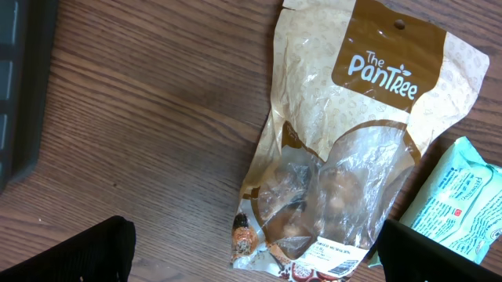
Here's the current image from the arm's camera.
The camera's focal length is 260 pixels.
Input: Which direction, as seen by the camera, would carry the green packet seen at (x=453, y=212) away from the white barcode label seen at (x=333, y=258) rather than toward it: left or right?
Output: right
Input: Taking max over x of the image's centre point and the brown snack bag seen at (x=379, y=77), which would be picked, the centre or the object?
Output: the object
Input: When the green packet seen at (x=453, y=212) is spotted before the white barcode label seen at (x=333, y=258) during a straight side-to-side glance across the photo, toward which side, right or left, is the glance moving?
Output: left
